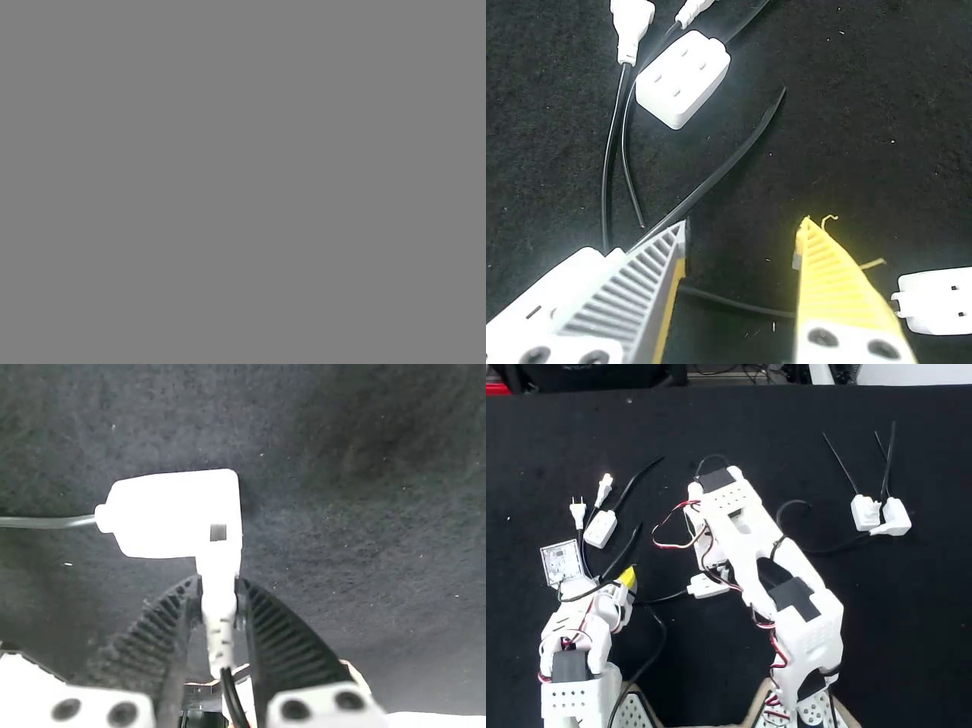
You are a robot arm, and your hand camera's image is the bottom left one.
Q1. Tell me the distance from the camera to the outlet socket at pixel (174, 515). In m, please. Return JSON.
A1. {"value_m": 0.131}

Q2. Say whether the white plug at pixel (219, 568) sits closer to the lens than point (285, 493) does. Return JSON.
A2. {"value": true}

Q3. Point (77, 593) vs point (157, 507): how much deeper into the scene is the first in m? Return JSON.
A3. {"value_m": 0.059}

Q4. What's the distance to point (71, 582) from the camera position in m? Return JSON.
A4. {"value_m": 0.178}

Q5. Depth to point (409, 476), please. In m, please. Return JSON.
A5. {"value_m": 0.136}

Q6. Determine the distance from the outlet socket at pixel (174, 515) to the white plug at pixel (219, 568). In m, please. Return JSON.
A6. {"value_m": 0.028}

Q7. Work out how far point (310, 542) is from the camera's viewpoint. In m, please. Return JSON.
A7. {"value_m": 0.162}

